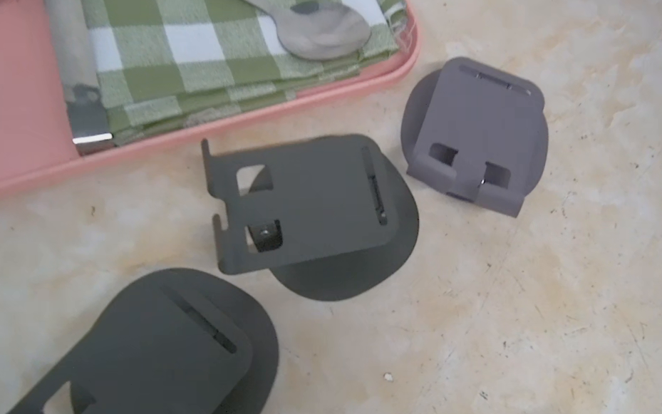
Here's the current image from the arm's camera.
From the camera, the spoon located at (x=321, y=29) is more distant than the spot at pixel (x=181, y=364) by 74 mm.
The camera is separated from the spot at pixel (x=527, y=267) by 231 mm.
Of the two, the spot at pixel (x=216, y=397) and the spot at pixel (x=509, y=262), the one nearest the camera is the spot at pixel (x=216, y=397).
The Euclidean distance from the spot at pixel (x=53, y=219) to the spot at pixel (x=13, y=154) measures 37 mm.
From the spoon located at (x=321, y=29) to the spot at pixel (x=527, y=267) it is 156 mm.
Looking through the camera, the spot at pixel (x=13, y=154) is about 249 mm away.
